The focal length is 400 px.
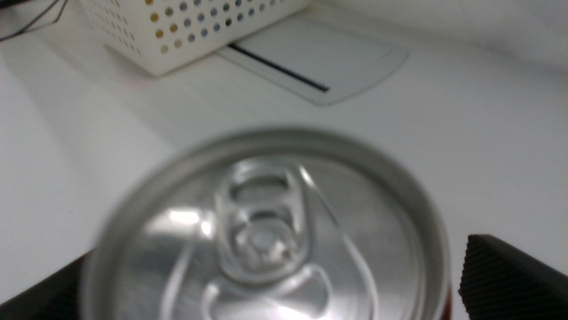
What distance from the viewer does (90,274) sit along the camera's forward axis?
97 mm

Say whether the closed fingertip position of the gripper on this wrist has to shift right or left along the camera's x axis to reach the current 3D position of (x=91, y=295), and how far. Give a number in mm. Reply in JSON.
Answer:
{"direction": "left", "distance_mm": 53}

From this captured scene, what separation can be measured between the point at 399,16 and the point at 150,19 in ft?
0.799

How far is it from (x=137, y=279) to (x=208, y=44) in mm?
269

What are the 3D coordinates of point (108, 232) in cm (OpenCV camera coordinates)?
(-10.8, 4.5, 25.6)

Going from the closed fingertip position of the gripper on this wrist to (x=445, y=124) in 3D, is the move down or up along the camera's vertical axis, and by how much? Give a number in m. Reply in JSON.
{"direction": "up", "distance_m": 0.058}

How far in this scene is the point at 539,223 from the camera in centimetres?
20.7

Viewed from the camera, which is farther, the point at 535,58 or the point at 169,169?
the point at 535,58

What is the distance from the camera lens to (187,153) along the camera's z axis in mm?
300

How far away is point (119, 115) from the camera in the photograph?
1.162ft

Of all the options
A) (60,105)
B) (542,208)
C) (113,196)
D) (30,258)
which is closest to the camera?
(542,208)

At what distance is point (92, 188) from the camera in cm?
28.6

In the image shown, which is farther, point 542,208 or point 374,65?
point 374,65

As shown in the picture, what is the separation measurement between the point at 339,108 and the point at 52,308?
254 mm

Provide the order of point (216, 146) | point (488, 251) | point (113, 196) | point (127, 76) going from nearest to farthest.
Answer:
point (488, 251) < point (113, 196) < point (216, 146) < point (127, 76)

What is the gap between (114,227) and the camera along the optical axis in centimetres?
25.7

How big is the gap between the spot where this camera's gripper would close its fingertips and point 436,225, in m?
0.127

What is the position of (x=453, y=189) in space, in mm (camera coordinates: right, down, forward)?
(100, 16, 230)

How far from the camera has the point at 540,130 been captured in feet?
0.858

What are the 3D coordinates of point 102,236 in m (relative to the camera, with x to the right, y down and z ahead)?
(-0.112, 0.047, 0.256)

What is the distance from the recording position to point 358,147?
0.911ft

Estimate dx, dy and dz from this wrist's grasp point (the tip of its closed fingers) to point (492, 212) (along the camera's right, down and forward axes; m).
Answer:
(0.107, -0.005, 0.097)

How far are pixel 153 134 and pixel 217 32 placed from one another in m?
0.150

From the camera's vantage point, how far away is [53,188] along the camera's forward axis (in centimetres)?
28.7

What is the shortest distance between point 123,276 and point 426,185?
18.0 cm

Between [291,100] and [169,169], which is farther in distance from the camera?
[291,100]

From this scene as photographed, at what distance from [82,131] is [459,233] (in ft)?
0.983
